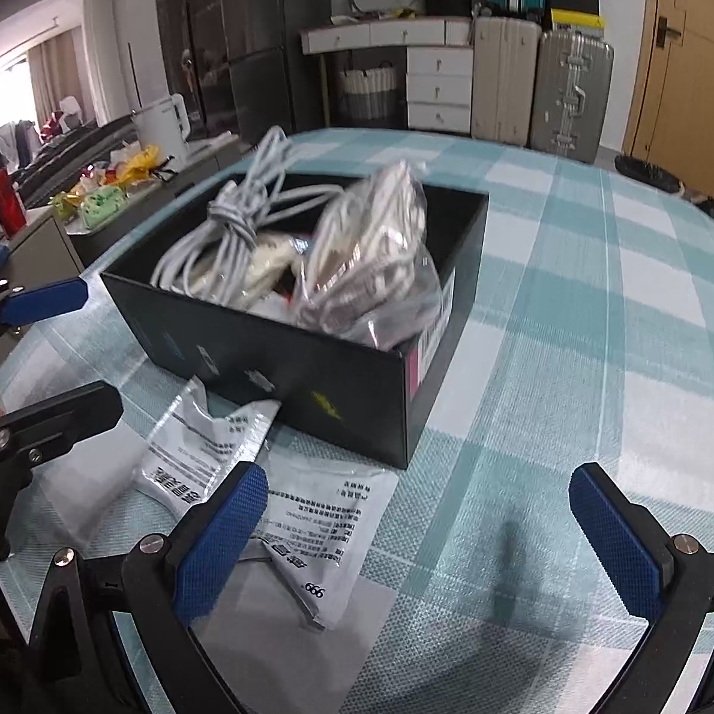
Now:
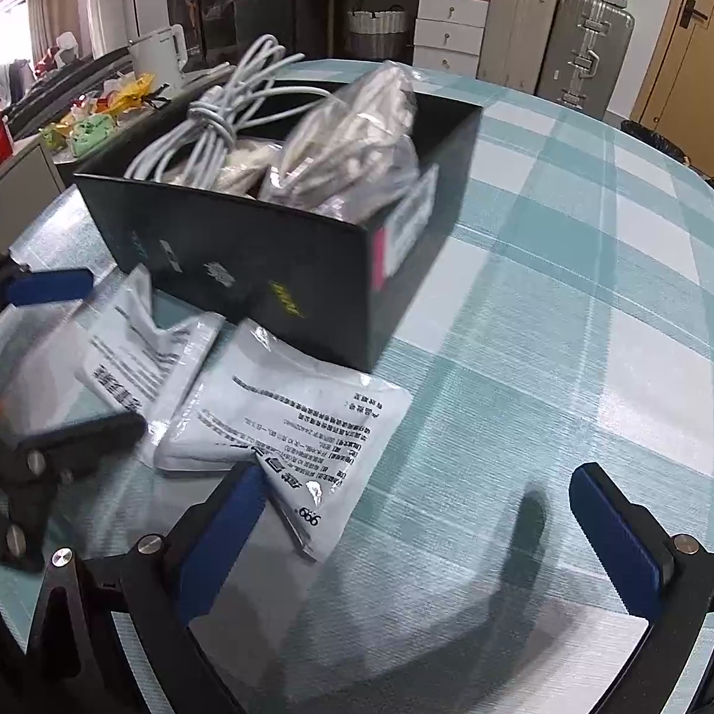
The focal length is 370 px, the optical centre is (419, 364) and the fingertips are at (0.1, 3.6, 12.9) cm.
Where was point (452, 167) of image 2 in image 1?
[466, 262]
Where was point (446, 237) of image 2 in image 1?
[464, 319]
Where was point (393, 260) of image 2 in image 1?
[424, 368]
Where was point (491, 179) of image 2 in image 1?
[500, 251]
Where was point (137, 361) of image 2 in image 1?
[196, 459]
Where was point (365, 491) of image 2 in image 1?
[412, 569]
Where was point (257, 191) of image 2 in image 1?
[287, 294]
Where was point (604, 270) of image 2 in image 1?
[613, 332]
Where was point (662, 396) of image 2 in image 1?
[676, 448]
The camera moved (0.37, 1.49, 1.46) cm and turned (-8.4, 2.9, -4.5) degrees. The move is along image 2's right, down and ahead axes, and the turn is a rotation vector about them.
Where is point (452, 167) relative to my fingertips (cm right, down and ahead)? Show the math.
Match in image 1: (466, 262)
Lens distortion: too large to triangulate
Estimated depth ≈ 13.5 cm
Right of the camera ≈ 1.3 cm
Down from the camera ≈ -8.1 cm
Offset = (right, down, depth) - fingertips = (1.3, -8.1, 13.5) - (0.1, 3.6, 12.9) = (1.2, -11.7, 0.6) cm
Between the fingers? no
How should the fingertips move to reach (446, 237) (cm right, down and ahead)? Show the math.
Match in image 1: (464, 319)
Lens distortion: too large to triangulate
Estimated depth ≈ 18.6 cm
Right of the camera ≈ 1.4 cm
Down from the camera ≈ -6.7 cm
Offset = (right, down, depth) - fingertips = (1.4, -6.7, 18.6) - (0.1, 3.6, 12.9) = (1.3, -10.3, 5.7) cm
Between the fingers? no
